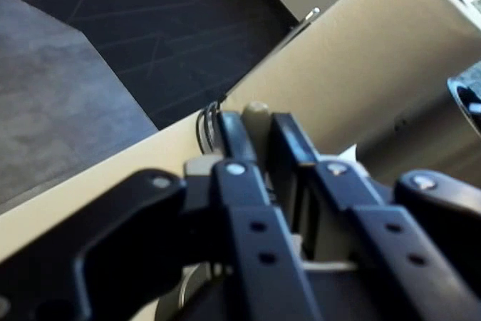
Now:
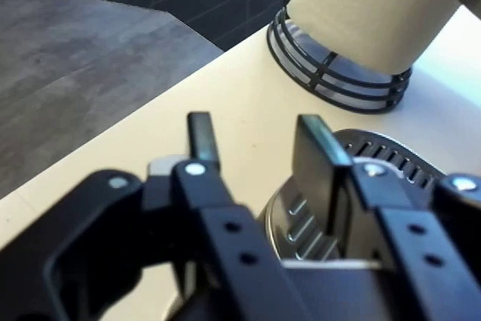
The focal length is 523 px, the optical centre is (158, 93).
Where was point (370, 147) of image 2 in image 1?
hidden
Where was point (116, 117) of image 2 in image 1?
[8, 122]
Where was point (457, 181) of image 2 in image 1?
on the gripper
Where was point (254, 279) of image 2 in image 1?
on the gripper
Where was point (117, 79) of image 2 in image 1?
[18, 84]
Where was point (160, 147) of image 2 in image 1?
hidden
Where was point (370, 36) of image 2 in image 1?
hidden
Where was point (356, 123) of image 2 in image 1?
hidden
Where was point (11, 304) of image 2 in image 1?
on the gripper
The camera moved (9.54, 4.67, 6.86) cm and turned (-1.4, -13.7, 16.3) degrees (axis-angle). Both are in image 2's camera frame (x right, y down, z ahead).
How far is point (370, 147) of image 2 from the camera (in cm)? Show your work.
Match in image 1: hidden, so can't triangulate
Depth by eye ~ 45.7 cm
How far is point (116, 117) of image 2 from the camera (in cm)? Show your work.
Match in image 1: (8, 122)
Lens distortion: small
Without the rotation = (8, 122) rotated by (1.4, 13.7, -16.3) degrees = (147, 131)
Shift in x = 147 - 116 = 31 px
Pixels from centre = 147 - 158 = -11 px
Depth = (focal length * move right - pixels from centre * move ahead) / shift = (523 * 9.54 - (-11) * 6.86) / 31 = (4989.42 - (-75.46)) / 31 = 5064.88 / 31 = 163.4 cm
